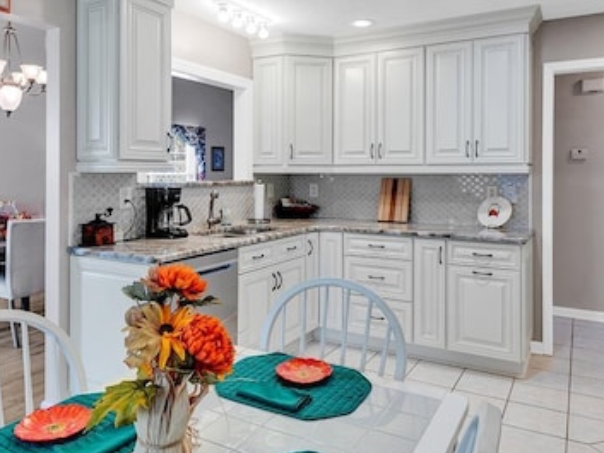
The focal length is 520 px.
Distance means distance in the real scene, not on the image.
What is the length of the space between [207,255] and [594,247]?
12.2 feet

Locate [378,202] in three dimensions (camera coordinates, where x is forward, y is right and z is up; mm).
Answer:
(4475, 655, 218)

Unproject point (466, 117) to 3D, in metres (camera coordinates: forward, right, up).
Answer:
(3.78, 1.20, 0.81)

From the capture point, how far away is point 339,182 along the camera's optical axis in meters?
4.66

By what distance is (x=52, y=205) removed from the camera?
9.23ft

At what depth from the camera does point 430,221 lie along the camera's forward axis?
4.32 metres

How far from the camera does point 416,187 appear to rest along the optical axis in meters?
4.36

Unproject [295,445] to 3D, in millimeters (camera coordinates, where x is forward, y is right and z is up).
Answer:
(1214, -18, -484)

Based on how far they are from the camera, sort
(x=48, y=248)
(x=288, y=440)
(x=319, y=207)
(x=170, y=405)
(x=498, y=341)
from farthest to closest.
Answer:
(x=319, y=207), (x=498, y=341), (x=48, y=248), (x=288, y=440), (x=170, y=405)

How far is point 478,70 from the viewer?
146 inches

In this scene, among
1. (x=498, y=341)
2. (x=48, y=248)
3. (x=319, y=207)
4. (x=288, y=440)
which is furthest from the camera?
(x=319, y=207)

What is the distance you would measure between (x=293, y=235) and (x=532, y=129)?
1911mm

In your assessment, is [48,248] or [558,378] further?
[558,378]

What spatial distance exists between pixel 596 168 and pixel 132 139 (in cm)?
412

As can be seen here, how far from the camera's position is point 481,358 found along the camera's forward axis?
366 cm

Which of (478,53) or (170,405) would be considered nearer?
(170,405)

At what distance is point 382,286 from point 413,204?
0.86 meters

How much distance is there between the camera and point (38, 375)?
3332 mm

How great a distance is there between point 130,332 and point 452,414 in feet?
2.79

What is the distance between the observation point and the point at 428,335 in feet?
12.5

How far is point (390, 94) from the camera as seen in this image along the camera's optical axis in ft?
13.3

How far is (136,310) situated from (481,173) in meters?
3.44

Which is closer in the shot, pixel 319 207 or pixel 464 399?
pixel 464 399
